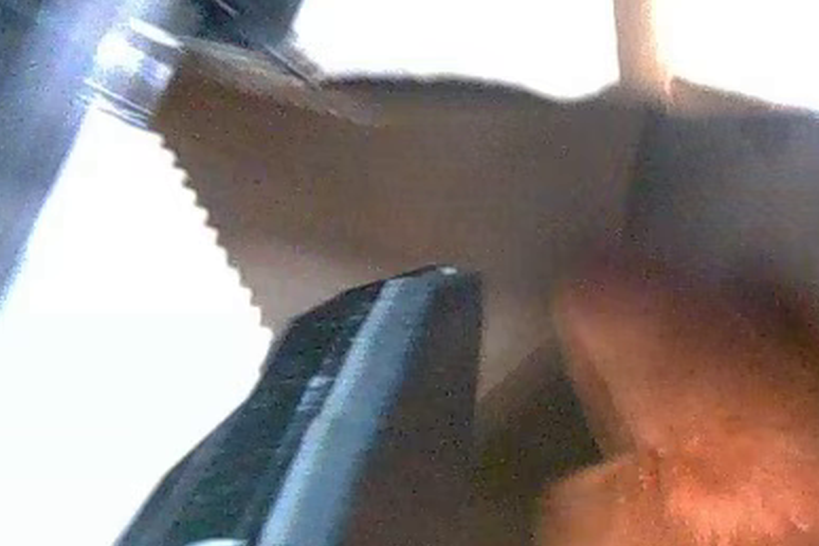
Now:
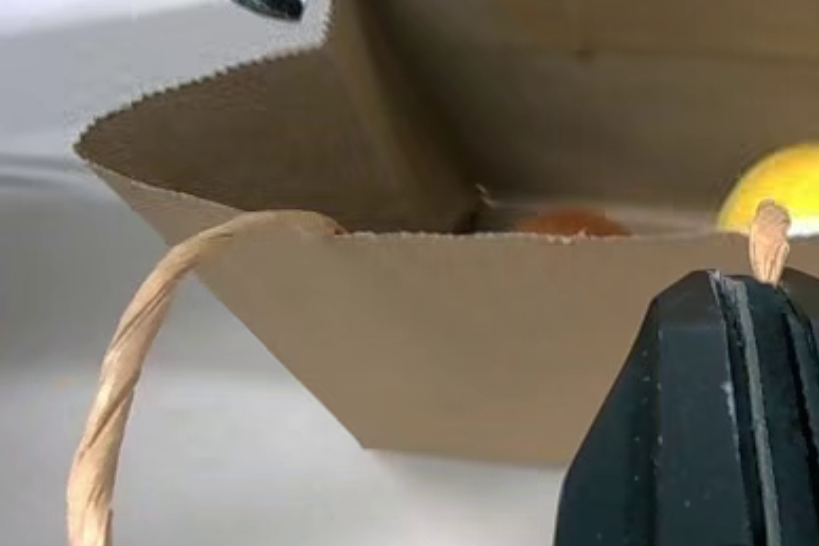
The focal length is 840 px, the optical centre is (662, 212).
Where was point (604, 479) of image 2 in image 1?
on the gripper
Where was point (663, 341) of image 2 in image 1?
on the gripper
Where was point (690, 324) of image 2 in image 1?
on the gripper
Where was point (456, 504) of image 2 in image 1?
out of view
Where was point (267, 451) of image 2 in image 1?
out of view
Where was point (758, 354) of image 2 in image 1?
on the gripper
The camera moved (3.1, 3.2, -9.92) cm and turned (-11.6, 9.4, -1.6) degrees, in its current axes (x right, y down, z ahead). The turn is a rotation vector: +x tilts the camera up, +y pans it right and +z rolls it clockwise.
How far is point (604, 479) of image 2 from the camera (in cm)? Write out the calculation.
In image 1: it moves with the camera, so can't triangulate
Depth by eye ≈ 6.1 cm
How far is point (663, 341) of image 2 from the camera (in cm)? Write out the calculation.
In image 1: it moves with the camera, so can't triangulate
Depth by eye ≈ 7.1 cm
